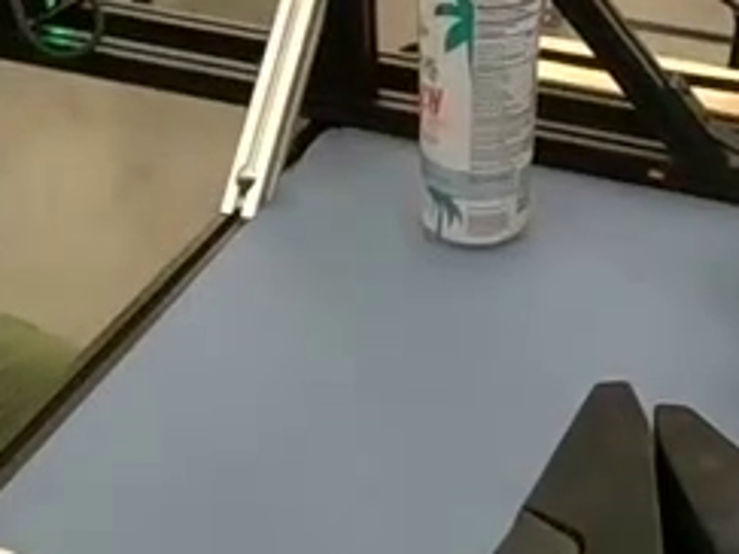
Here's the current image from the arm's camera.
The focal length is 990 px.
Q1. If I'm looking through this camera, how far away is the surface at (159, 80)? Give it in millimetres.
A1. I'd say 670 millimetres.

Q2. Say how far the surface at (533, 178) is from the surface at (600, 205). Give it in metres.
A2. 0.047 metres

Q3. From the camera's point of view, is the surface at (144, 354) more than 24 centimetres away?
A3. yes

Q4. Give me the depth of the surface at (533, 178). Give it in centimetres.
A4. Estimated at 56.9 centimetres.

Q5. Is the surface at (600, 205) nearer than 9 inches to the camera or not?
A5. no

